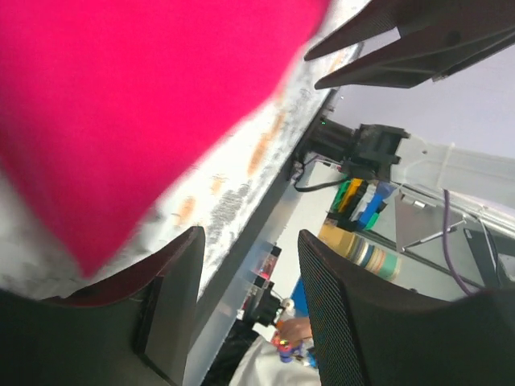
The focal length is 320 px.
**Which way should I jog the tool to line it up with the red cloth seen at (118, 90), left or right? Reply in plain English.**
In this image, the red cloth seen at (118, 90) sits on the gripper's left.

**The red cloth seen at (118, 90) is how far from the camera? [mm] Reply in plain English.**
The camera is separated from the red cloth seen at (118, 90) by 88mm.

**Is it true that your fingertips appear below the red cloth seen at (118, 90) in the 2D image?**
Yes.

